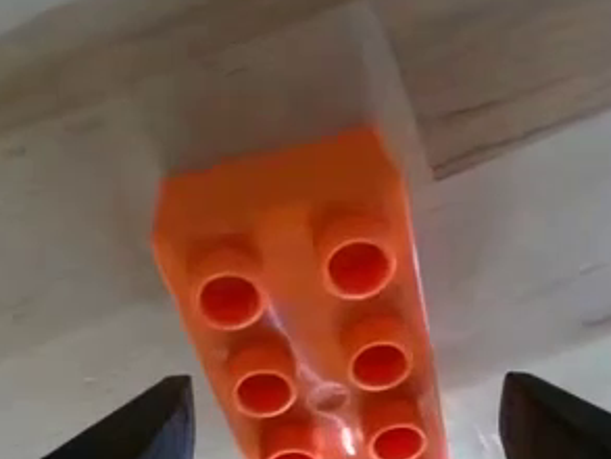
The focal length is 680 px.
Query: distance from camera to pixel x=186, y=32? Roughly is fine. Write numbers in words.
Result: Nine centimetres
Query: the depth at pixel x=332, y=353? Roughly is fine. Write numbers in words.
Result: Nine centimetres
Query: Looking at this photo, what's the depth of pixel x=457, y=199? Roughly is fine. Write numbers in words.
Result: Eleven centimetres
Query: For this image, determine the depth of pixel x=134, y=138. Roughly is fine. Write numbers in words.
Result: Ten centimetres
